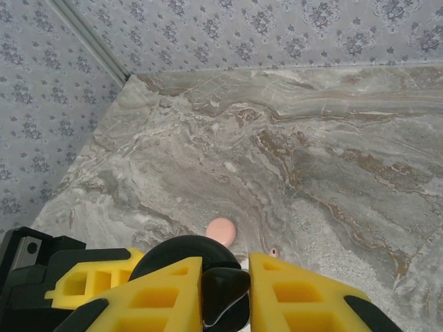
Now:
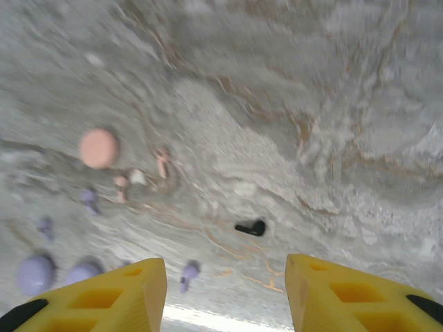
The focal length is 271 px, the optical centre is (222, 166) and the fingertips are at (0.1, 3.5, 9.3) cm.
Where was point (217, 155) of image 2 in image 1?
[319, 265]
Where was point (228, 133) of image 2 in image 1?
[332, 250]
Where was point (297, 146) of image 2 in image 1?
[394, 277]
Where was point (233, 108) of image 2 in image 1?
[339, 231]
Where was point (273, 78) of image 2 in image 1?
[375, 216]
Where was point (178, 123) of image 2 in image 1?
[290, 231]
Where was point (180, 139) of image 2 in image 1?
[289, 243]
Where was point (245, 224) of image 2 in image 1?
out of view
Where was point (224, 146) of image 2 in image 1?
[327, 260]
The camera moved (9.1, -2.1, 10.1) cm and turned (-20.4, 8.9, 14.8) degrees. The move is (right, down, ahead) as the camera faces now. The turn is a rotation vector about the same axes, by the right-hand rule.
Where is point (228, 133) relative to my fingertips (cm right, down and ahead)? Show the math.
In image 1: (332, 250)
Lens distortion: small
Corrected for the turn = (332, 250) rotated by (20.4, -8.9, -14.8) degrees = (288, 127)
Disparity in x = 288 − 228 = 60 px
Pixels from centre = 288 − 222 = 66 px
Depth = (focal length × move right − pixels from centre × move ahead) / disparity = (271 × 9.1 − 66 × 10.1) / 60 = (2466.1 − 666.6) / 60 = 1799.5 / 60 = 30.0 cm
Right of the camera = (x − centre x) × depth / focal length = (228 − 222) × 30.0 / 271 = 0.7 cm
Down from the camera = (y − centre y) × depth / focal length = (133 − 166) × 30.0 / 271 = -3.7 cm
From the fingertips = (right, down, depth) − fingertips = (0.7, -3.7, 30.0) − (0.1, 3.5, 9.3) = (0.6, -7.2, 20.7) cm
Is that point where the fingertips would close? no
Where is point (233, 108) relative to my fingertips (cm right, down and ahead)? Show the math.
In image 1: (339, 231)
Lens distortion: small
Corrected for the turn = (339, 231) rotated by (20.4, -8.9, -14.8) degrees = (291, 108)
Disparity in x = 291 − 233 = 58 px
Pixels from centre = 291 − 222 = 69 px
Depth = (focal length × move right − pixels from centre × move ahead) / disparity = (271 × 9.1 − 69 × 10.1) / 58 = (2466.1 − 696.9) / 58 = 1769.2 / 58 = 30.5 cm
Right of the camera = (x − centre x) × depth / focal length = (233 − 222) × 30.5 / 271 = 1.2 cm
Down from the camera = (y − centre y) × depth / focal length = (108 − 166) × 30.5 / 271 = -6.5 cm
From the fingertips = (right, down, depth) − fingertips = (1.2, -6.5, 30.5) − (0.1, 3.5, 9.3) = (1.1, -10.0, 21.2) cm
Is that point where the fingertips would close? no
